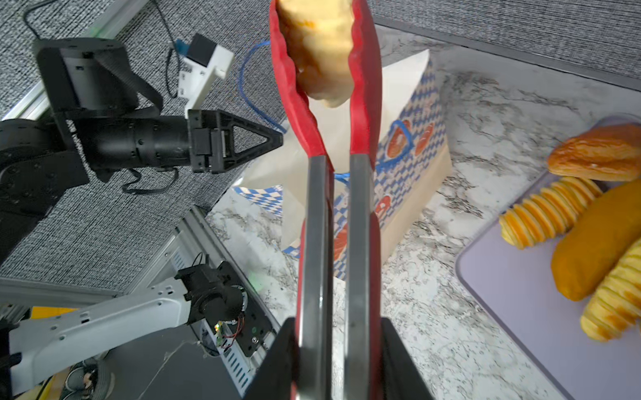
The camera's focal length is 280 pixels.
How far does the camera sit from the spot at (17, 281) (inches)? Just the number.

25.7

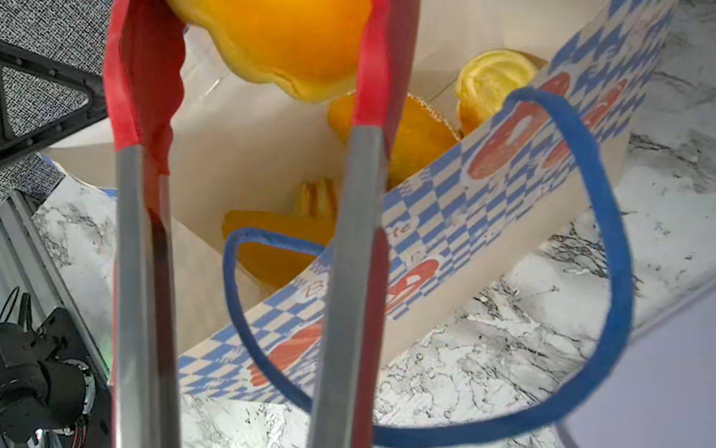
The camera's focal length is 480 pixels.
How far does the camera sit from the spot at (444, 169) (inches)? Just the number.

7.1

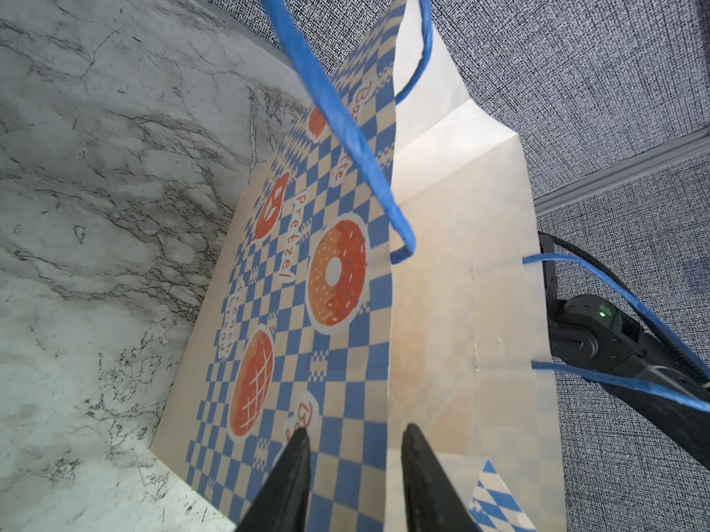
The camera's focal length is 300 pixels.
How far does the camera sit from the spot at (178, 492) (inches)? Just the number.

10.5

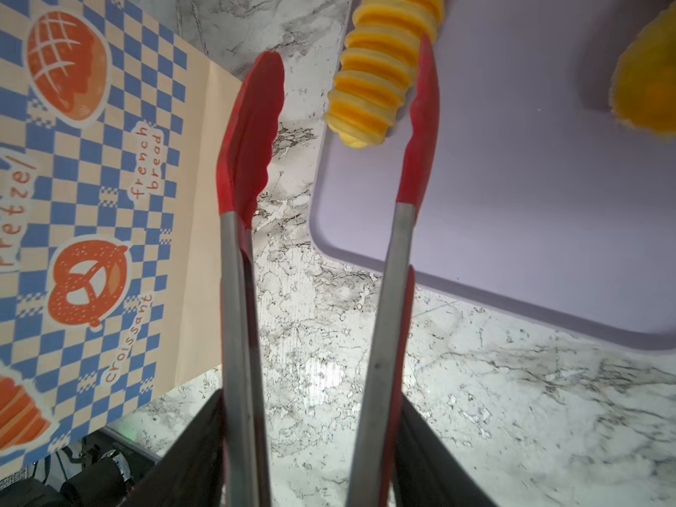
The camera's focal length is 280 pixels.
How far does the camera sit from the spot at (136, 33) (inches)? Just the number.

6.8

